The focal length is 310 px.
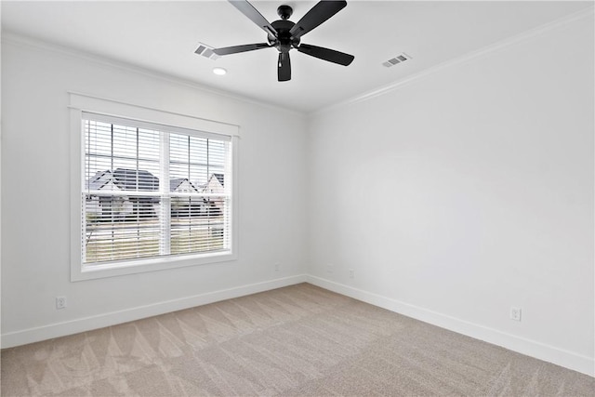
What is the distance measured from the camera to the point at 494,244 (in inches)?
114

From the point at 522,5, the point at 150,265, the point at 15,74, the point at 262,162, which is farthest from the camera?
the point at 262,162

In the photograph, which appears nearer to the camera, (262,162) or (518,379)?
(518,379)

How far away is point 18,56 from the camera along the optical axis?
2.80m

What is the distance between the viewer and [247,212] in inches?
171

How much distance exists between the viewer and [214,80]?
373 centimetres

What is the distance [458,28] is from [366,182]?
2.00 metres

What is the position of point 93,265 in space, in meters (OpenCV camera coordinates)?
(-2.12, 0.69, 3.22)

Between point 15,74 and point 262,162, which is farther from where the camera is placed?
point 262,162

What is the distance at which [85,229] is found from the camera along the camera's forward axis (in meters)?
3.16

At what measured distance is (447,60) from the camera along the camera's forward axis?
3.18 metres

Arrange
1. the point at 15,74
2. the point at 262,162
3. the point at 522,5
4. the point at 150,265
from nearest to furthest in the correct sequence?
the point at 522,5
the point at 15,74
the point at 150,265
the point at 262,162

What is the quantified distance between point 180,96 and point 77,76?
1.02m

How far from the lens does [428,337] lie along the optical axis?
3.01 metres

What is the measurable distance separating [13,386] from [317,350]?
2.26 m

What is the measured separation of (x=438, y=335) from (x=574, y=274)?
1251 mm

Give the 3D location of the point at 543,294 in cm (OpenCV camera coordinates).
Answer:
(207, 80, 261)

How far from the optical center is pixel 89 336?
9.80ft

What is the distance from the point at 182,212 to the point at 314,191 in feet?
6.68

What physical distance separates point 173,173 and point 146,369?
7.04 ft

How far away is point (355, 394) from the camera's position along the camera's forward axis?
7.04 feet

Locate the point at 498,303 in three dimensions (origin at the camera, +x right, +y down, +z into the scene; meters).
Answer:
(1.86, 0.97, 2.86)
